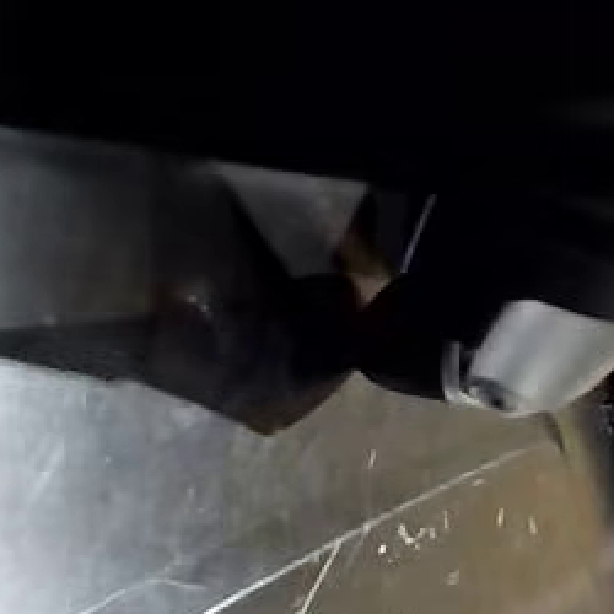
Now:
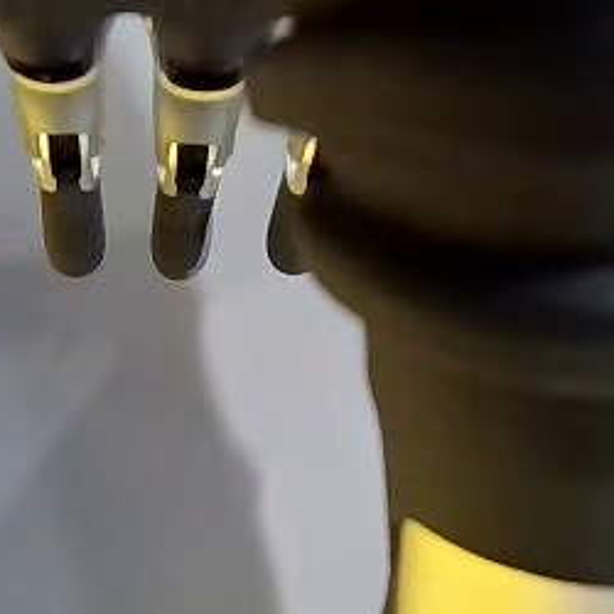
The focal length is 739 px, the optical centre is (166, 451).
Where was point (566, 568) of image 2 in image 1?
on the gripper
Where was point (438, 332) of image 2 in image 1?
on the gripper
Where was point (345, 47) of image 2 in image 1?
on the gripper
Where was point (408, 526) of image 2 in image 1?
on the gripper
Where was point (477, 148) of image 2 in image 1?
on the gripper
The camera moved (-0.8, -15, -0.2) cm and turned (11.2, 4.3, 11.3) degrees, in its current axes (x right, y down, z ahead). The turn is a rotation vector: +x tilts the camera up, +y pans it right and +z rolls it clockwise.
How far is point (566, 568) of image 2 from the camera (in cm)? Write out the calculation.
In image 1: it moves with the camera, so can't triangulate
Estimated depth ~ 6.3 cm
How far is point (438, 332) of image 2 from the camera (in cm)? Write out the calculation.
In image 1: it moves with the camera, so can't triangulate
Estimated depth ~ 5.6 cm
